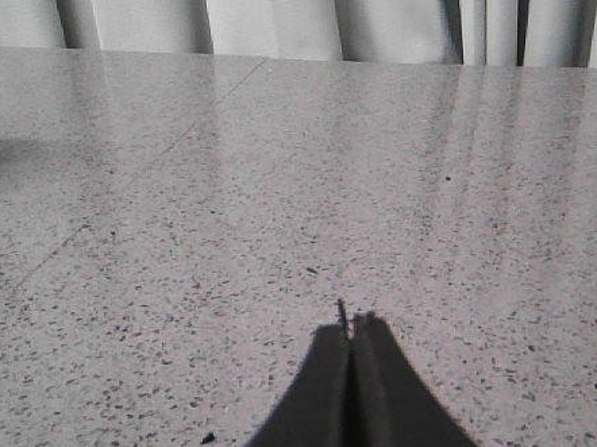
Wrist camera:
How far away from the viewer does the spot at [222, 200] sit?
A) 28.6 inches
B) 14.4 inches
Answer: B
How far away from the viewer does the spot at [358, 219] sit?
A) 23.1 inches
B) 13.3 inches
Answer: B
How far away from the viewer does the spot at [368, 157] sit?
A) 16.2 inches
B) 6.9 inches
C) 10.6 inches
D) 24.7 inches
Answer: A
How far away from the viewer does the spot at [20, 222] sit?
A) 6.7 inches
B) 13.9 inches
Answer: B
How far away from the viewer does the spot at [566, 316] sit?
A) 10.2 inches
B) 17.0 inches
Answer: A
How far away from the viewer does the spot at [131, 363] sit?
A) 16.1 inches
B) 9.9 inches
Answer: B
